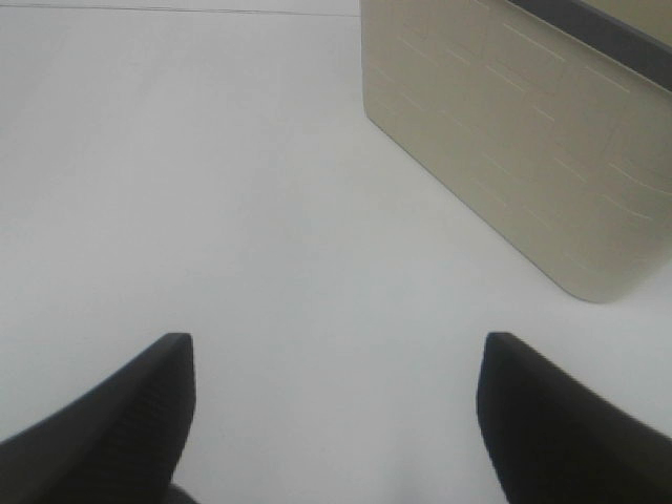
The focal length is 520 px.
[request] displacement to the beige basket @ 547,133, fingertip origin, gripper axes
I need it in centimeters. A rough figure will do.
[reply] 14 cm to the right, 1 cm up and 24 cm forward, relative to the hand.
